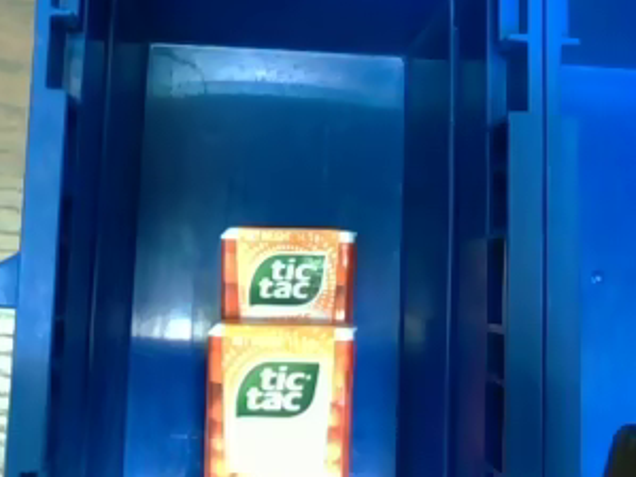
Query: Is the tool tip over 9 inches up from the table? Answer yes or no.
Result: no
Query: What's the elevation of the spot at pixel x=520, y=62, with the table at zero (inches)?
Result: 3.2
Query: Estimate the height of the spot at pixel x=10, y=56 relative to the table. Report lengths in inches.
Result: 0.0
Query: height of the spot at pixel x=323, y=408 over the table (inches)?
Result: 2.0
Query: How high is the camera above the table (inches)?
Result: 8.3
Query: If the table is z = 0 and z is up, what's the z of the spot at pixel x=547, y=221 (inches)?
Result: 3.3
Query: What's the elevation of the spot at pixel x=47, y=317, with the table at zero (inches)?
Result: 3.3
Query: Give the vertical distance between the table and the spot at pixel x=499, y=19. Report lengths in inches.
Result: 3.2
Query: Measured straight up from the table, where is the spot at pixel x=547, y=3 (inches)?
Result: 3.4
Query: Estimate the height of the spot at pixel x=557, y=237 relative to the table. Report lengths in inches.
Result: 3.3
